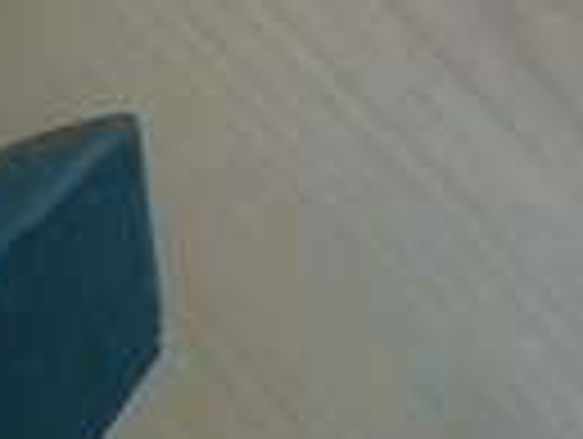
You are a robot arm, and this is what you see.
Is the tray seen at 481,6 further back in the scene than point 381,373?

yes

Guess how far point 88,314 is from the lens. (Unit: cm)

8.7 cm

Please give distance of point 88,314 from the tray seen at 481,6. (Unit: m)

0.165 m

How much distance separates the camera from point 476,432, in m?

0.186 m

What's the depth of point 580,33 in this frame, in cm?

21.9 cm

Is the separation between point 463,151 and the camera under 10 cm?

no

